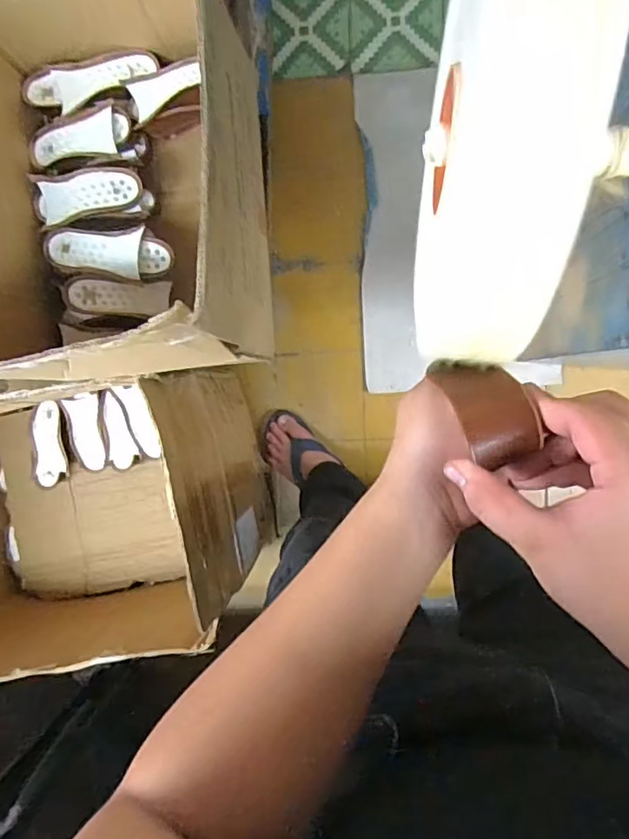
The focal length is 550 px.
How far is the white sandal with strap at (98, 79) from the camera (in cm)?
87.1
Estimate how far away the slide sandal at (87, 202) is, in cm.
87.4
